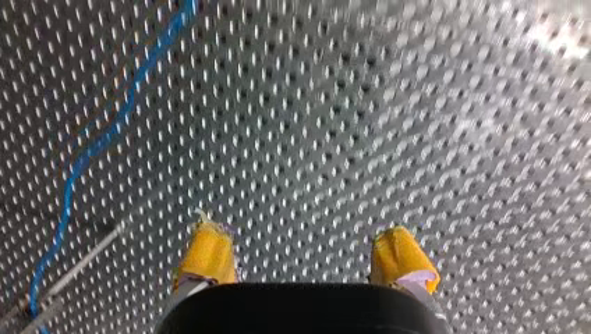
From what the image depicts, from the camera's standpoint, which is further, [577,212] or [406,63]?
[577,212]

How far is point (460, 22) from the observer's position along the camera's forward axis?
0.302 metres

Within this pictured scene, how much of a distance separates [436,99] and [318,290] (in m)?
0.269

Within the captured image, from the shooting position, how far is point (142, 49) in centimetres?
34.9

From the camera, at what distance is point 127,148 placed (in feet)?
1.280

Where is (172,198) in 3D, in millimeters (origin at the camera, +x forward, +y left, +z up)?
(404, 120, -19)

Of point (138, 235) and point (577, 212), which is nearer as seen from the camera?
point (577, 212)

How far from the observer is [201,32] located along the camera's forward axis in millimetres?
336

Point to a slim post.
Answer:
[77, 272]

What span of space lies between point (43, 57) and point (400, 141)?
31.7 centimetres

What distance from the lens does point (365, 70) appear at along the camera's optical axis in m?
0.326

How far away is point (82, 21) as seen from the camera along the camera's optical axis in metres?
0.348

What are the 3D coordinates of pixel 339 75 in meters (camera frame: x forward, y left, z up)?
(0.331, -0.033, 0.081)

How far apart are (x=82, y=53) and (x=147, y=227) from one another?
0.172 meters

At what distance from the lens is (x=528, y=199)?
346 mm

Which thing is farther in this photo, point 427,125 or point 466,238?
point 466,238

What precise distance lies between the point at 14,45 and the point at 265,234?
0.278 meters

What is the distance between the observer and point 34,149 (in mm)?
408
